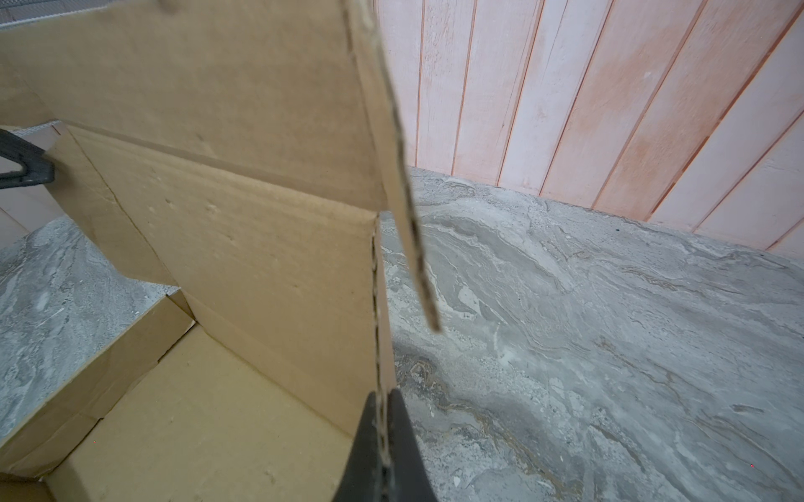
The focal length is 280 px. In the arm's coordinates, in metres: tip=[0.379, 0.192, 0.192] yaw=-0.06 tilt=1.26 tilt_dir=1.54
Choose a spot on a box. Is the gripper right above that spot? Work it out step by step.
Box: pixel (227, 150)
Spot straight below the gripper: (378, 406)
Gap right in the image: about -0.043 m
Gap up in the image: about 0.053 m
Image right, in the arm's axes = (cos(yaw), sin(yaw)) = (cos(-0.06), sin(-0.06)) = (0.998, -0.060)
Image up, in the arm's axes = (-sin(yaw), cos(yaw)) = (0.060, 0.998)
Move = gap right * image right + gap up * image up = -0.043 * (0.998, -0.060) + 0.053 * (0.060, 0.998) = (-0.040, 0.055) m
Goal = tip + move = (0.379, 0.192) + (-0.040, 0.055) = (0.339, 0.247) m
Length of the move = sqrt((-0.040)^2 + 0.055^2) = 0.068 m
Lined up (within 0.02 m)? 0.068 >= 0.02, so no
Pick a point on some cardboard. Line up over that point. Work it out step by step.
Cardboard: pixel (138, 351)
Spot straight below the gripper: (378, 406)
Gap right in the image: about -0.251 m
Gap up in the image: about 0.100 m
Image right, in the arm's axes = (cos(yaw), sin(yaw)) = (cos(-0.06), sin(-0.06)) = (0.998, -0.060)
Image up, in the arm's axes = (-sin(yaw), cos(yaw)) = (0.060, 0.998)
Move = gap right * image right + gap up * image up = -0.251 * (0.998, -0.060) + 0.100 * (0.060, 0.998) = (-0.244, 0.115) m
Goal = tip + move = (0.379, 0.192) + (-0.244, 0.115) = (0.135, 0.307) m
Length of the move = sqrt((-0.244)^2 + 0.115^2) = 0.270 m
Lined up already (within 0.02 m)? 0.270 >= 0.02, so no
